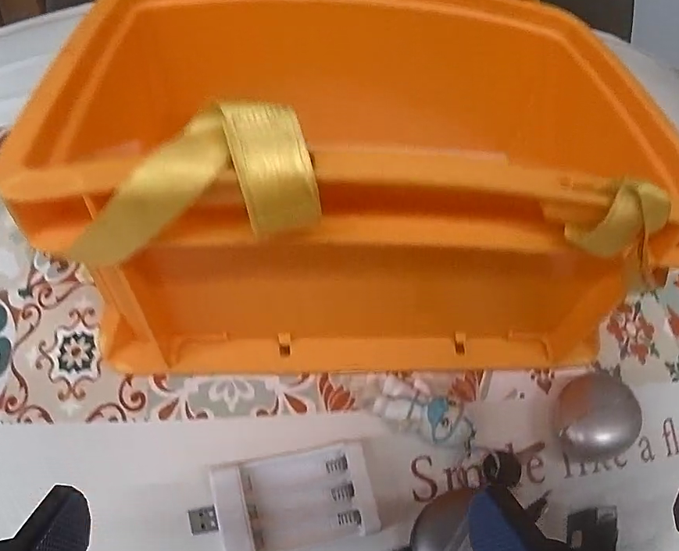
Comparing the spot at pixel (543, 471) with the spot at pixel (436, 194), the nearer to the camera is the spot at pixel (436, 194).
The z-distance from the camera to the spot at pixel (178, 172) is 127 millimetres.
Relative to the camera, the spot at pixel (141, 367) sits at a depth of 226 millimetres.
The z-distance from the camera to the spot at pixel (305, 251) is 184 millimetres.
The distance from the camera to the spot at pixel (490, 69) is 292 millimetres.
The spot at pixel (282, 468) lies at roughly 216 millimetres from the camera.
